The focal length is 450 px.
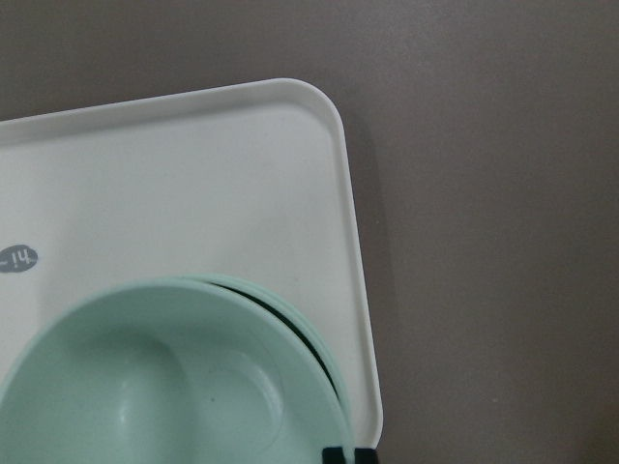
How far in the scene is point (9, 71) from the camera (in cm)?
27.4

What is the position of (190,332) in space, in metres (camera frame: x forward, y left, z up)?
(0.209, 0.056, -0.047)

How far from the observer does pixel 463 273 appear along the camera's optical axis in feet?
0.82

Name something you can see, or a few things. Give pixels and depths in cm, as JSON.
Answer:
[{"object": "top bowl", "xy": [174, 386], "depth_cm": 21.5}]

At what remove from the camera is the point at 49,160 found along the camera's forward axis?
0.27 m

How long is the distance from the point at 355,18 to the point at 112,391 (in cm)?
23.8

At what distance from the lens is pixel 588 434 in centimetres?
24.2

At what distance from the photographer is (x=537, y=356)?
0.807 ft

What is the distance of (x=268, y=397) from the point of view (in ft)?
0.70

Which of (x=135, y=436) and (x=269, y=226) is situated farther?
(x=269, y=226)

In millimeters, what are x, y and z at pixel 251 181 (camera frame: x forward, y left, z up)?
(260, 34, 29)

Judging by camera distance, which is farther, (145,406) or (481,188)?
(481,188)

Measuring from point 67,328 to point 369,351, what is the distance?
5.88 inches

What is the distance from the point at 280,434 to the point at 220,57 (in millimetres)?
211

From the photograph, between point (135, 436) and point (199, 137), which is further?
point (199, 137)

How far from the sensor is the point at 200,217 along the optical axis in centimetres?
26.0

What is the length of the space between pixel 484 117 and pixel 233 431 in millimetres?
215

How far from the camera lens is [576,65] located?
25.4 cm
